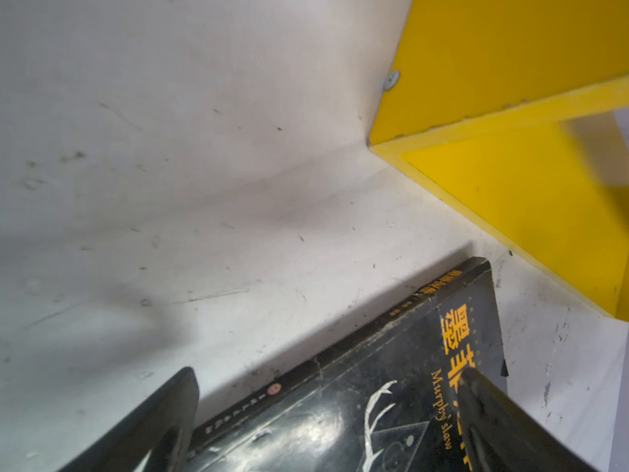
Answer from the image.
Let me know the depth of the point at x=367, y=36. Answer in a sentence.
By my estimate, the point at x=367, y=36 is 14 centimeters from the camera.
Let me know the depth of the point at x=554, y=77. Answer in a sentence.
By my estimate, the point at x=554, y=77 is 7 centimeters from the camera.
Let me know the depth of the point at x=37, y=100. Answer in a sentence.
By my estimate, the point at x=37, y=100 is 9 centimeters from the camera.
Let me know the depth of the point at x=220, y=388. Answer in a sentence.
By my estimate, the point at x=220, y=388 is 12 centimeters from the camera.
Let me know the depth of the point at x=50, y=76. Answer in a sentence.
By my estimate, the point at x=50, y=76 is 9 centimeters from the camera.
Let me know the depth of the point at x=432, y=188. Answer in a sentence.
By my estimate, the point at x=432, y=188 is 17 centimeters from the camera.
40 centimeters — is the point at x=440, y=355 closer than that to the camera?
Yes.
